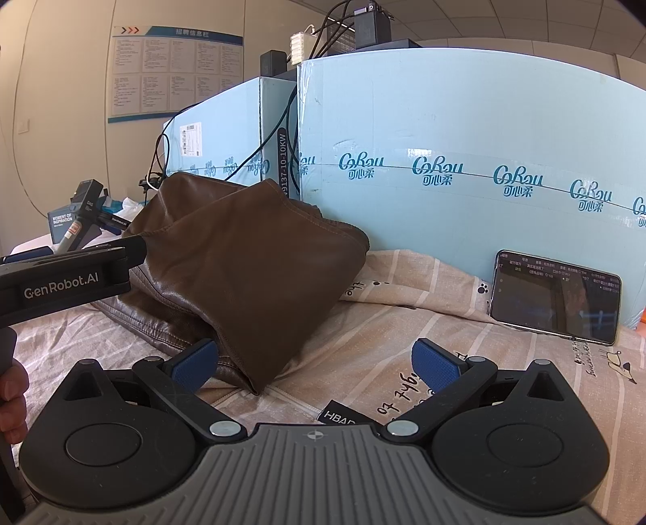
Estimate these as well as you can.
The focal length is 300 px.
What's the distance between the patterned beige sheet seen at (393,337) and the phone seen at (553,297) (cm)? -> 18.3 centimetres
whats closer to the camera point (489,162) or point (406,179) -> point (489,162)
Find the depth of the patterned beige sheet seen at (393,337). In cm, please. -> 23.1 centimetres
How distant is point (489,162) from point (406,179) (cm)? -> 9.5 centimetres
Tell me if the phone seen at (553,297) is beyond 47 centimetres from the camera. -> no
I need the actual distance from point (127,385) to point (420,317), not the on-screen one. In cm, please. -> 23.6 centimetres
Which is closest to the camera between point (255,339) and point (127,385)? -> point (127,385)
